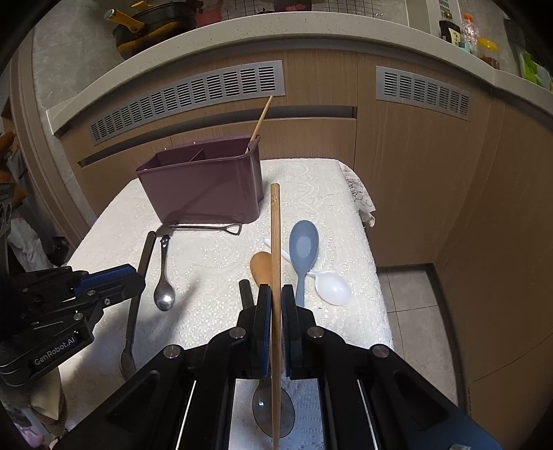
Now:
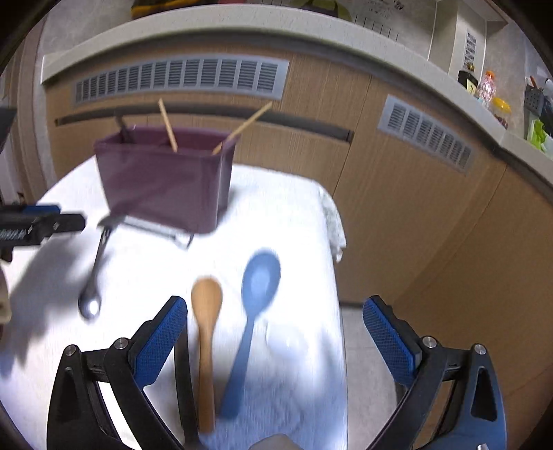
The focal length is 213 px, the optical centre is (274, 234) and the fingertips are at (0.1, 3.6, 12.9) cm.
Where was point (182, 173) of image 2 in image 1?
[220, 177]
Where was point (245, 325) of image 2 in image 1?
[297, 282]
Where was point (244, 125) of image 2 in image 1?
[258, 124]
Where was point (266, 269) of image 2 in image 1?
[306, 236]
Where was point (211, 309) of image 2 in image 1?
[268, 275]
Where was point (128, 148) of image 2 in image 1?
[168, 167]
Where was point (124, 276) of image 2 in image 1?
[190, 269]
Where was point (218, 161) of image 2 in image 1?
[249, 159]
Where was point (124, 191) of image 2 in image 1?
[173, 203]
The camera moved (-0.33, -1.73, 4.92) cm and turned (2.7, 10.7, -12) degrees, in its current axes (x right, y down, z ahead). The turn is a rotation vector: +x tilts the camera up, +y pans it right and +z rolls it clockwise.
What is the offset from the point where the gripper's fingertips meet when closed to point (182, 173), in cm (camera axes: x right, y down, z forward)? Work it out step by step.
Same point in image 1: (220, 177)
Lens distortion: too large to triangulate
Depth by eye: about 19.5 cm
Right of the camera: about -9.3 cm
Down from the camera: about -6.1 cm
From the fingertips = (right, down, depth) - fingertips = (-9.3, -6.1, 19.5) - (0.1, 3.6, 12.9) = (-9.4, -9.7, 6.6) cm
Between the fingers? no
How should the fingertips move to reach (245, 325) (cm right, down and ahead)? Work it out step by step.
Same point in image 1: (297, 282)
Lens distortion: too large to triangulate
Depth by eye: about 16.9 cm
Right of the camera: about -2.5 cm
Down from the camera: about 7.8 cm
From the fingertips = (right, down, depth) - fingertips = (-2.5, 7.8, 16.9) - (0.1, 3.6, 12.9) = (-2.6, 4.2, 4.0) cm
Between the fingers? no
